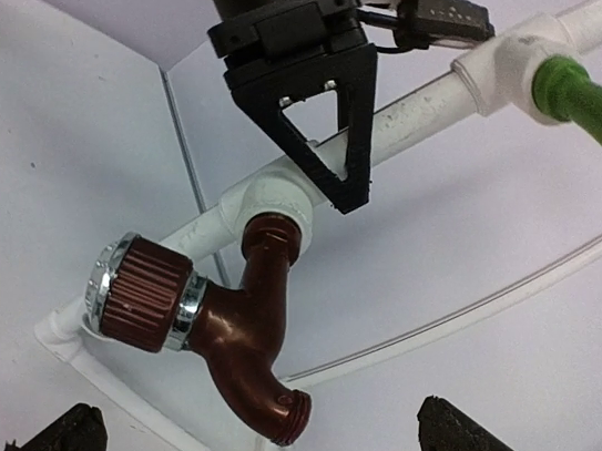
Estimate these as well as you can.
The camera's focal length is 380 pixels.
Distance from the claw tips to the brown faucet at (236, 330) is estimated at 41mm.
